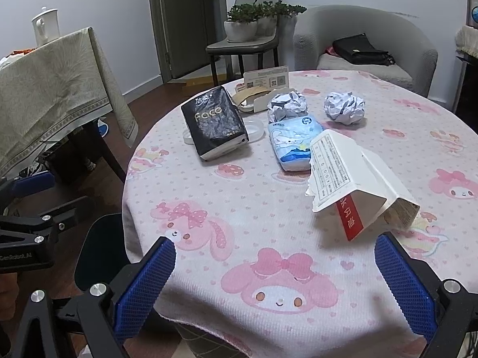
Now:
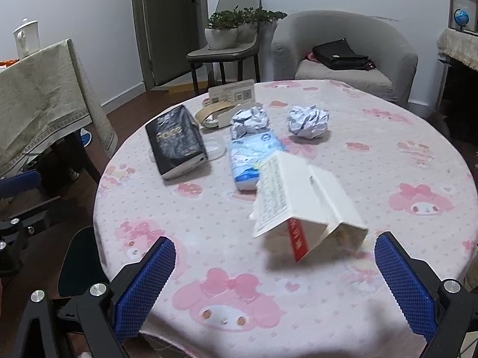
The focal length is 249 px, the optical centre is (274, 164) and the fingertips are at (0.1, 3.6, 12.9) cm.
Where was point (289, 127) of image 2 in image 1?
[327, 112]
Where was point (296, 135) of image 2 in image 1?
[334, 120]
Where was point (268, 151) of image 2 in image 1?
[311, 133]
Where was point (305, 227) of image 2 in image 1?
[359, 205]
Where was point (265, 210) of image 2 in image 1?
[324, 185]
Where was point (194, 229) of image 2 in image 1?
[240, 209]
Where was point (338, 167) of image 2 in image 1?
[379, 152]
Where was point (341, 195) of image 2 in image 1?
[391, 174]
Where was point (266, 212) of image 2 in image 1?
[325, 187]
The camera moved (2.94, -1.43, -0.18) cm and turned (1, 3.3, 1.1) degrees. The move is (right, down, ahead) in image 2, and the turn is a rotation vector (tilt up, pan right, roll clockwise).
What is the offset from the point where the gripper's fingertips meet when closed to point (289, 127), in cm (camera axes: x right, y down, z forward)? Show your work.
Same point in image 1: (327, 112)
Lens distortion: too large to triangulate
Depth ≈ 30.3 cm
Right of the camera = (x - centre x) × depth / focal length = (289 - 274) × 30.3 / 249 = 1.8 cm
Down from the camera = (y - centre y) × depth / focal length = (127 - 164) × 30.3 / 249 = -4.5 cm
From the fingertips = (right, down, depth) - fingertips = (1.8, -4.5, 30.3) - (0.1, 3.6, 12.9) = (1.7, -8.1, 17.4) cm
If I closed now, would that point be between the fingertips? no
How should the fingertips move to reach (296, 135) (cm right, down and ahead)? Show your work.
Same point in image 1: (334, 120)
Lens distortion: too large to triangulate
Depth ≈ 30.9 cm
Right of the camera = (x - centre x) × depth / focal length = (296 - 274) × 30.9 / 249 = 2.7 cm
Down from the camera = (y - centre y) × depth / focal length = (135 - 164) × 30.9 / 249 = -3.6 cm
From the fingertips = (right, down, depth) - fingertips = (2.7, -3.6, 30.9) - (0.1, 3.6, 12.9) = (2.6, -7.2, 18.0) cm
If I closed now, would that point be between the fingertips? no
